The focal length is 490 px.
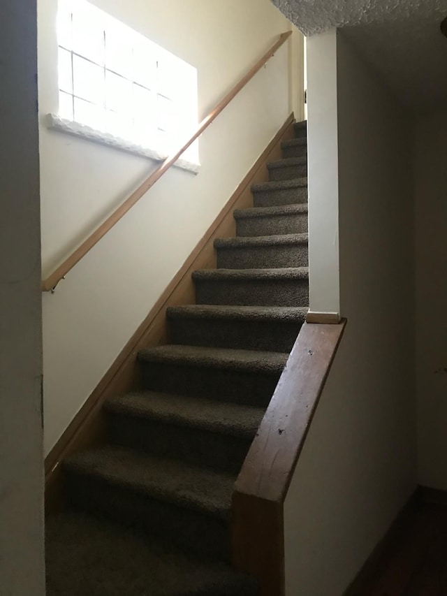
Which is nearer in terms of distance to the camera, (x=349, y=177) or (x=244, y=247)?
(x=349, y=177)

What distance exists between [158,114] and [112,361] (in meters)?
1.30

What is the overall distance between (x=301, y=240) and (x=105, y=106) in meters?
1.11

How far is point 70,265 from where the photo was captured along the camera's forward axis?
1.85 metres

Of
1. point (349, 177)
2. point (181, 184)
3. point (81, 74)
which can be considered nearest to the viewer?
point (349, 177)

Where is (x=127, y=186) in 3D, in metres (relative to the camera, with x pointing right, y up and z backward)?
(-0.43, 0.50, -2.21)

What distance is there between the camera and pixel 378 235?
2043mm

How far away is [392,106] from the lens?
2279 mm

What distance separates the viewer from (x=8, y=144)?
0.59 metres

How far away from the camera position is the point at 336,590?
1.62 metres

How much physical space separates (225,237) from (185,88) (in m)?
0.84

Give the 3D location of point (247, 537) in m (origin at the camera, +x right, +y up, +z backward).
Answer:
(0.06, -0.64, -1.32)

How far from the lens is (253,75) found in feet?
10.6

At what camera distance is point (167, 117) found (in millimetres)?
2621

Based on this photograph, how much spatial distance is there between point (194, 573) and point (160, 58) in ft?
7.62

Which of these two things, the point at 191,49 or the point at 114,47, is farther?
the point at 191,49

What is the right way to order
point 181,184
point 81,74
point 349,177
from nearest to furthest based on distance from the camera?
point 349,177 → point 81,74 → point 181,184

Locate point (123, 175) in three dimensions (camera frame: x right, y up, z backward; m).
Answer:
(-0.45, 0.54, -2.19)

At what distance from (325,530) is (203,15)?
2676 mm

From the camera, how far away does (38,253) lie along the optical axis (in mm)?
636

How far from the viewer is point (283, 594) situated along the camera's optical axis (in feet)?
4.20

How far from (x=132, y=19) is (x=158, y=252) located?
3.53 feet
